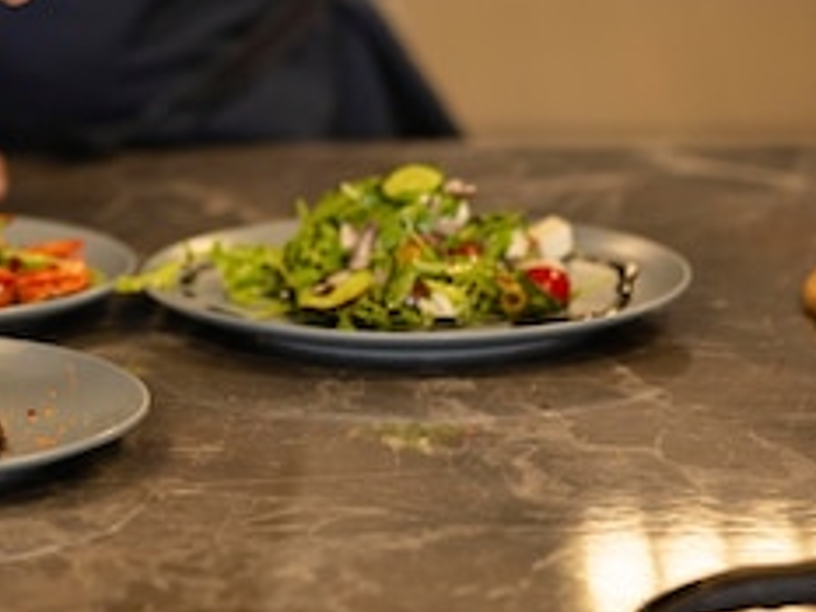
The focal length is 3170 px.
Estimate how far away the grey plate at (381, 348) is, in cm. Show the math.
Edges: (149, 289), (682, 296)
True span ≈ 29.2 cm
Span in the image = √((682 − 149)² + (296 − 289)²) = 533 px
Depth = focal length × true span ÷ span in the image = 3170 × 29.2 ÷ 533 = 173.7 cm
